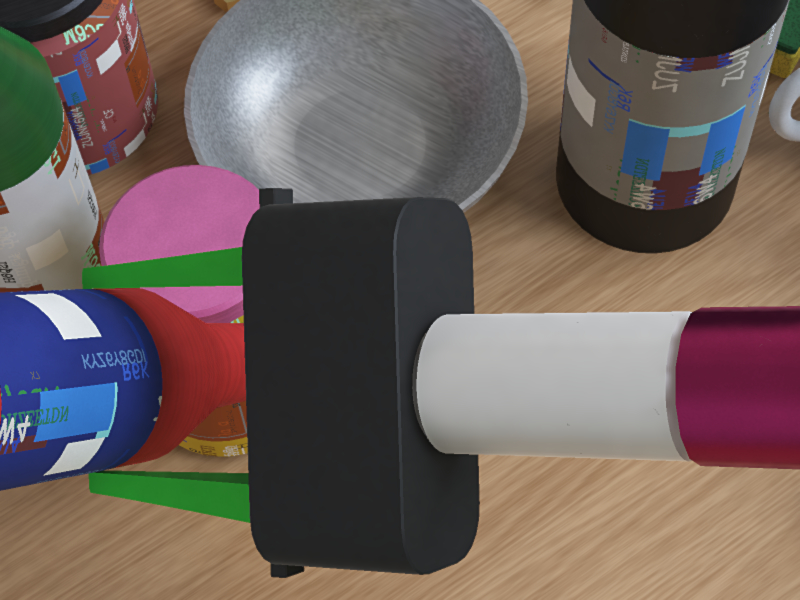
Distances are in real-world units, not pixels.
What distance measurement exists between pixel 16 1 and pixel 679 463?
35.7 centimetres

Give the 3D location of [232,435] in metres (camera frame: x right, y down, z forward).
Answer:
(-0.073, 0.059, 0.725)

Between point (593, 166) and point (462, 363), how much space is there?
1.020ft

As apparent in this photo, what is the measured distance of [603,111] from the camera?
71.2 cm

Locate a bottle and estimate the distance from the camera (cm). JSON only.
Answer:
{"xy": [106, 380], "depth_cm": 50.6}

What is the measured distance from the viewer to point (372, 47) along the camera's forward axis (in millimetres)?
844

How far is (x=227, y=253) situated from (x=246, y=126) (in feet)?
1.07

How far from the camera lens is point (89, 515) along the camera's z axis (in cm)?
73.9

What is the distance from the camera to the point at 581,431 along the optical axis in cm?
44.5

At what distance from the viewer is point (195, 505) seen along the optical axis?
516mm

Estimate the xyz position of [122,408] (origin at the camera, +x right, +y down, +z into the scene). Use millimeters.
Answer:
(-86, 34, 514)

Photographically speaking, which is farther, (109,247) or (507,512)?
(507,512)

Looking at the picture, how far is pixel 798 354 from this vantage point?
41.5 centimetres

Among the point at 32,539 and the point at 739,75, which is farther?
the point at 32,539

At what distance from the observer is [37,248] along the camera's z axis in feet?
2.34

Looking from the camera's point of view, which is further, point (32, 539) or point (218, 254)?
point (32, 539)

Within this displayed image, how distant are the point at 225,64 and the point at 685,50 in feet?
0.85

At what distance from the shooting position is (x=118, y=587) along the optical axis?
28.44 inches
